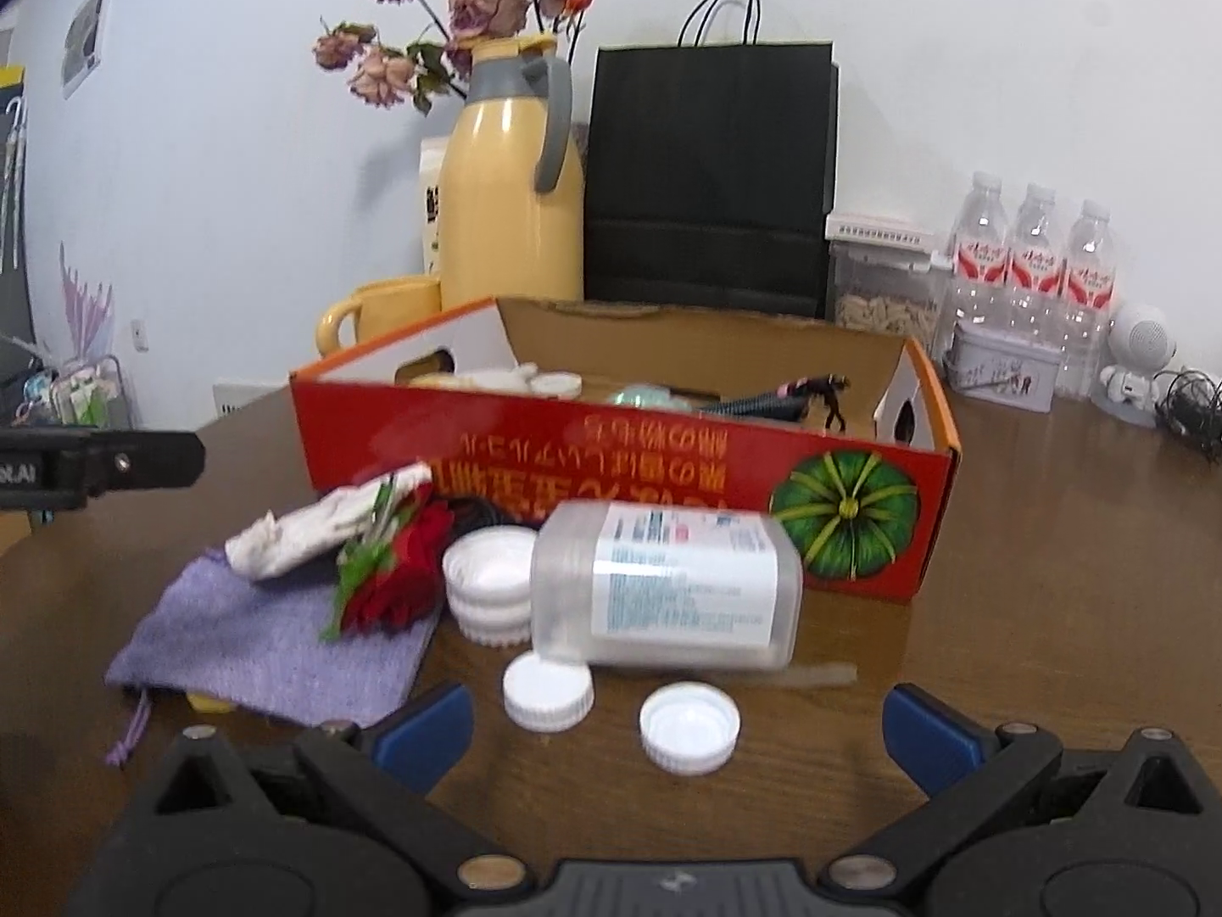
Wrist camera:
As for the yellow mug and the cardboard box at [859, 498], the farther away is the yellow mug.
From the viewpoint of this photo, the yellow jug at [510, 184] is 46.2 centimetres away.
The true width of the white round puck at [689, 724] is 2.9 centimetres.
